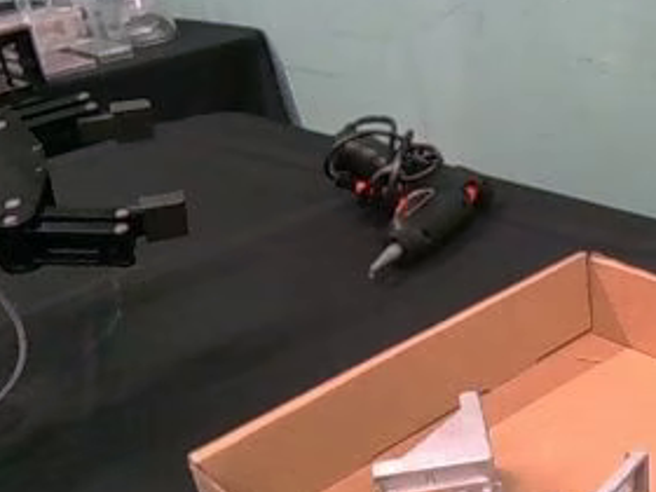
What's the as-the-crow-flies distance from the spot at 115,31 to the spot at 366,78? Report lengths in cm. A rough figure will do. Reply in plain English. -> Straight-line distance, the spot at 115,31 to the spot at 366,78: 42 cm.
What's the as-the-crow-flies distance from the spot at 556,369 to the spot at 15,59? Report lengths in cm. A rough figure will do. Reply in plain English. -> Straight-line distance, the spot at 556,369 to the spot at 15,59: 97 cm.
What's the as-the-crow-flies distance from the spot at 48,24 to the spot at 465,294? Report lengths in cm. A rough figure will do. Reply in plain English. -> Straight-line distance, the spot at 48,24 to the spot at 465,294: 107 cm.
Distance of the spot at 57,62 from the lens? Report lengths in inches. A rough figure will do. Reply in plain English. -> The camera is separated from the spot at 57,62 by 53 in.
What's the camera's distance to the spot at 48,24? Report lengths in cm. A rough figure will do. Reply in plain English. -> The distance from the camera to the spot at 48,24 is 139 cm.
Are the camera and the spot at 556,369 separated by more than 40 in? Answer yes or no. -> No.
